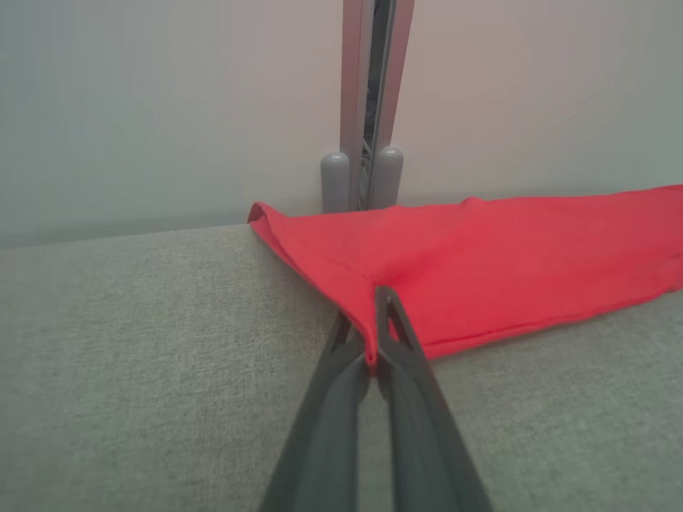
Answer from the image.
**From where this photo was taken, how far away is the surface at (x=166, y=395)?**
about 135 mm

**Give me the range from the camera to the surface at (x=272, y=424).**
about 128 mm

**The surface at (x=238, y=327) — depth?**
about 156 mm

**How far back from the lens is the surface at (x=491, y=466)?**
about 119 mm

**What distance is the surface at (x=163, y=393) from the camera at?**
about 135 mm

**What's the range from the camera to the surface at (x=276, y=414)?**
about 131 mm

